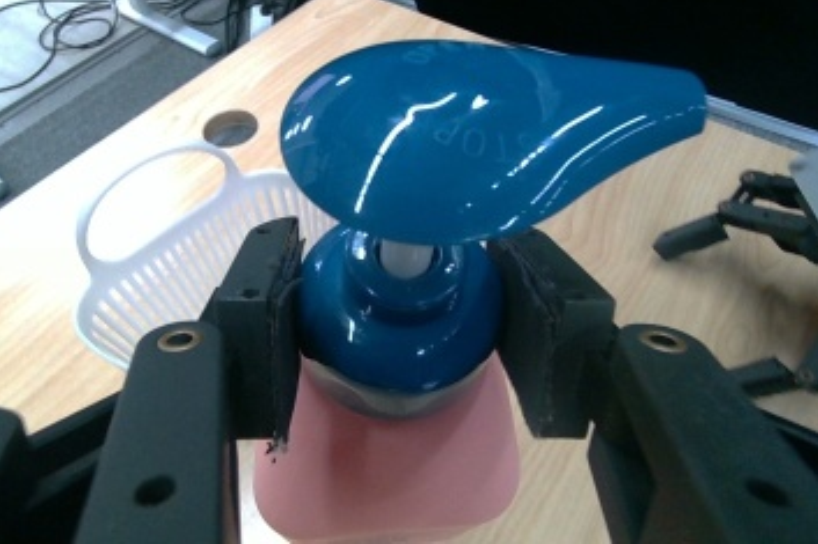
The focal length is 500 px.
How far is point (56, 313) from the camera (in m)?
0.35
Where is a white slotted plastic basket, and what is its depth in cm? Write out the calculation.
Position in the image: (151, 288)
Endpoints: (83, 297), (276, 169)
Apparent size = sqrt((276 - 83)^2 + (297 - 169)^2) = 232 px
Real size: about 11.8 cm
Depth = focal length * real size / apparent size = 500 * 11.8 / 232 = 25.4 cm
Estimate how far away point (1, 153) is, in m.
1.41
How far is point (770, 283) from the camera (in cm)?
33.4
